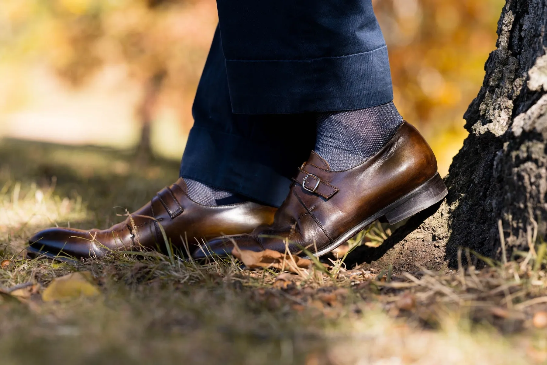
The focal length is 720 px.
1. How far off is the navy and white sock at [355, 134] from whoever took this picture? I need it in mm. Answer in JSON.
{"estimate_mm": 818}
